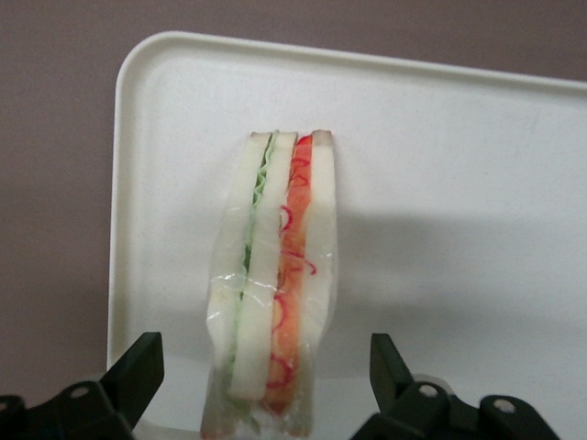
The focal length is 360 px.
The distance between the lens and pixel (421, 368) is 22.6cm.
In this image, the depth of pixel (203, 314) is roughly 22.4cm.
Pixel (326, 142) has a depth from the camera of 19.1cm.
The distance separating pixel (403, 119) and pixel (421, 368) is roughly 15.5cm.
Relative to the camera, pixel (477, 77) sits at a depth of 19.0cm.
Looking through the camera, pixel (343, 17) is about 19.2cm away.
